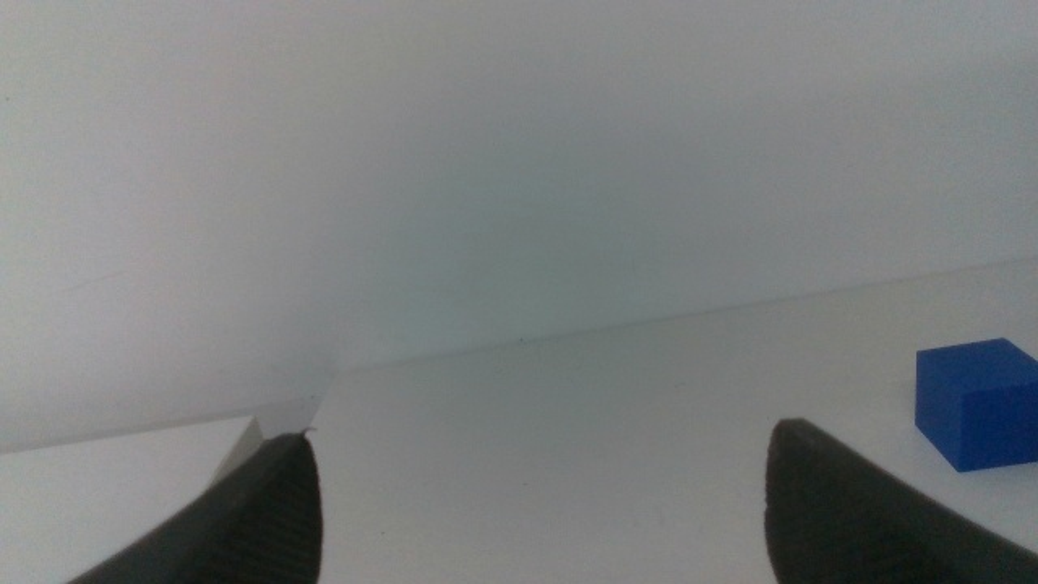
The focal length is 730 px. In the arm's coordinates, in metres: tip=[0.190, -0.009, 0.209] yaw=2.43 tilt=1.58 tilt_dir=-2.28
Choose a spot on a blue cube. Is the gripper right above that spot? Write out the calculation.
Blue cube: pixel (978, 375)
Going straight down, the gripper lands: below the image
Gap right in the image ≈ 0.220 m
Gap up in the image ≈ 0.247 m
Image right, in the arm's axes = (cos(yaw), sin(yaw)) = (cos(2.43), sin(2.43)) = (-0.757, 0.653)
Image up, in the arm's axes = (-sin(yaw), cos(yaw)) = (-0.653, -0.757)
Move = gap right × image right + gap up × image up = 0.220 × (-0.757, 0.653) + 0.247 × (-0.653, -0.757) = (-0.328, -0.043) m
New position = tip + move = (0.190, -0.009) + (-0.328, -0.043) = (-0.138, -0.052) m
Distance to move = √((-0.328)² + (-0.043)²) = 0.331 m
Lined up (within 0.02 m)? 0.331 ≥ 0.02, so no
